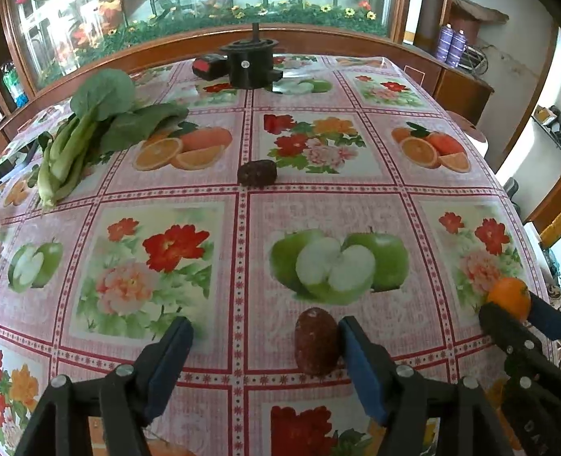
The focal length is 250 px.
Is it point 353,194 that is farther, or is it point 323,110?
point 323,110

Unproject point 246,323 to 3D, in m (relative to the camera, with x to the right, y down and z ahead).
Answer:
(-0.017, 0.048, 0.117)

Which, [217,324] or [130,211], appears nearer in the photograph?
[217,324]

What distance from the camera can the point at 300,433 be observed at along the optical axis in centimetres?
8.6

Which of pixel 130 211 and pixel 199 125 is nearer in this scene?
pixel 130 211

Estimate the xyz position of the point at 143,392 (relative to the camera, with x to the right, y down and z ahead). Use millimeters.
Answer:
(-43, 51, 57)

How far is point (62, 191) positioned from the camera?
157 millimetres

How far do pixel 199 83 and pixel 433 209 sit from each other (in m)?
0.322

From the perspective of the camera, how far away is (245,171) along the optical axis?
6.48 inches

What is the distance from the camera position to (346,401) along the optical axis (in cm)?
9.5

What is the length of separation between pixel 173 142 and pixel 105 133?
90 mm

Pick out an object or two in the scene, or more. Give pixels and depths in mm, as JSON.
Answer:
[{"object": "red-and-black block", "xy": [209, 67], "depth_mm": 283}]

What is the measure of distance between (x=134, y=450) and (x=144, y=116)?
0.910ft

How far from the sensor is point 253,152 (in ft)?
0.643

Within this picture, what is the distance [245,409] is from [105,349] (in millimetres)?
84

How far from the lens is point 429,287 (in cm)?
13.0

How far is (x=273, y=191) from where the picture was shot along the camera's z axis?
6.70 inches

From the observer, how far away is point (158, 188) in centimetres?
16.9
